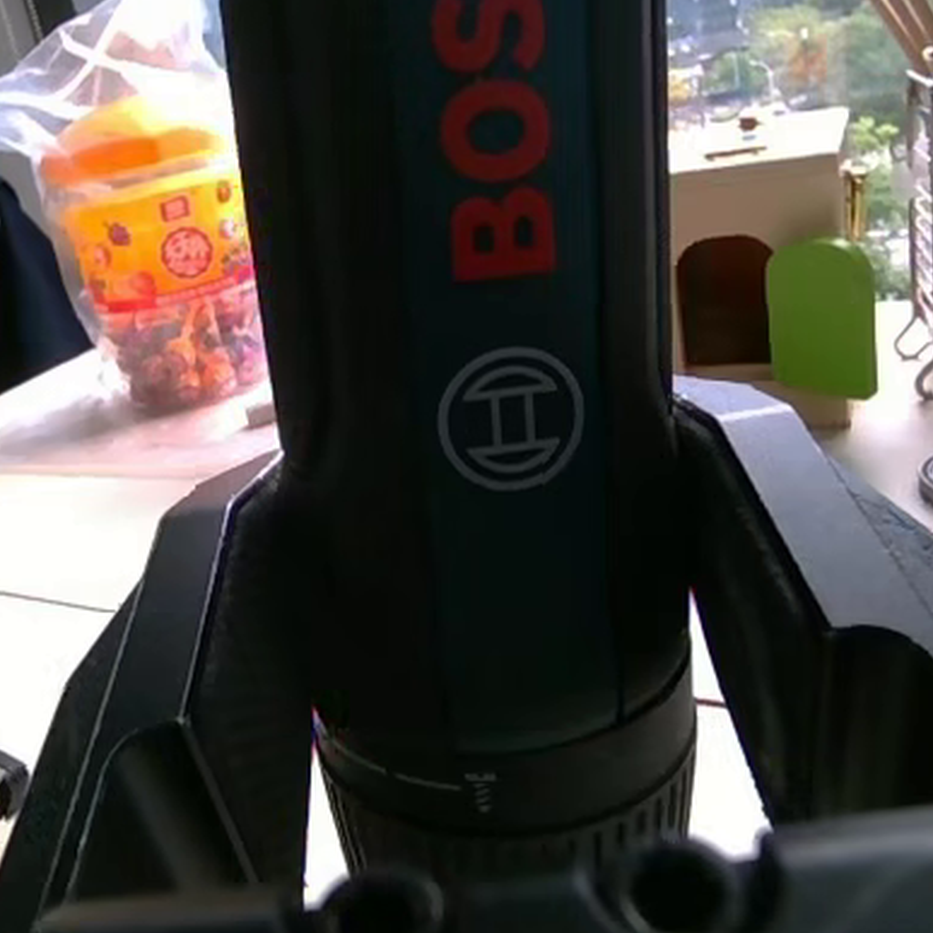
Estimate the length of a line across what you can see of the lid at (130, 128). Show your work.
Actual size ≈ 4.5 cm
Endpoints: (126, 100), (138, 169)
Size in pixels = √((138 − 126)² + (169 − 100)²) = 70 px
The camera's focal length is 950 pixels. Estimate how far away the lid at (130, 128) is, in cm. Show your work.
Distance = focal length × actual size / size in pixels = 950 × 4.5 / 70 = 61.1 cm
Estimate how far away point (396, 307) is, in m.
0.069
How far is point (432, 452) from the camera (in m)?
0.072
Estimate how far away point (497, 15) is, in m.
0.063
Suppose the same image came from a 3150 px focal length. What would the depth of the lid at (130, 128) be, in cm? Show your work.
Distance = focal length × actual size / size in pixels = 3150 × 4.5 / 70 = 202.5 cm
